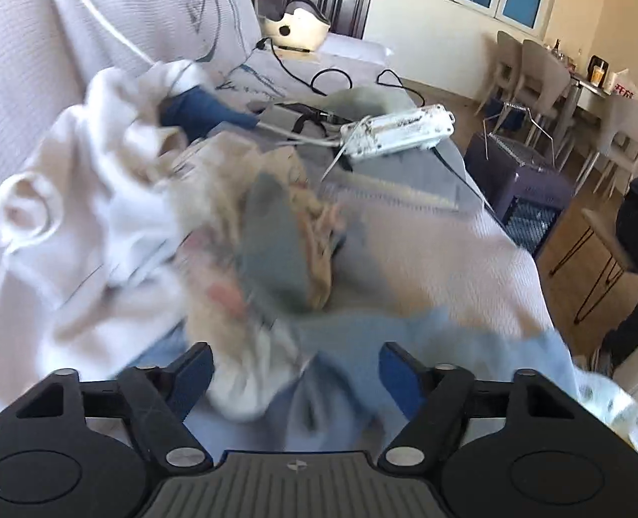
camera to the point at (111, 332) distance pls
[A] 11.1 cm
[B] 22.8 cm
[B] 22.8 cm
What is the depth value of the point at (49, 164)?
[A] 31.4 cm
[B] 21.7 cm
[B] 21.7 cm
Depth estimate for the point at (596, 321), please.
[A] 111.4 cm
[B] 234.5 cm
[A] 111.4 cm
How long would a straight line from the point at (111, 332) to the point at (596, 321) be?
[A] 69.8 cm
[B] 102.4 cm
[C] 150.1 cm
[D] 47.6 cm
[C] 150.1 cm
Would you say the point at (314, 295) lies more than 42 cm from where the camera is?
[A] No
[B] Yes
[A] No
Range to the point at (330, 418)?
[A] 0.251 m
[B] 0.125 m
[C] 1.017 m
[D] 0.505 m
[A] 0.251 m
